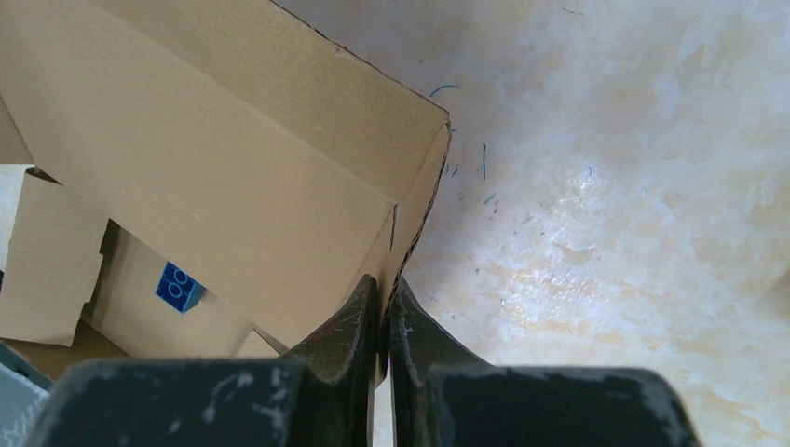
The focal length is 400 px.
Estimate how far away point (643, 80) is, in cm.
23.2
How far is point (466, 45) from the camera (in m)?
0.25
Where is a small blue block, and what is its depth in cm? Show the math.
Position in the image: (179, 289)
Opposite edges: (161, 277), (197, 303)
Span in pixels = sqrt((197 - 161)**2 + (303 - 277)**2) = 44 px
True span ~ 3.6 cm
Distance = focal length * true span / span in pixels = 400 * 3.6 / 44 = 32.7 cm
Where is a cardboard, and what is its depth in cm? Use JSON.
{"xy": [53, 264], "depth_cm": 33.9}
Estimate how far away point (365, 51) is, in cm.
26.7
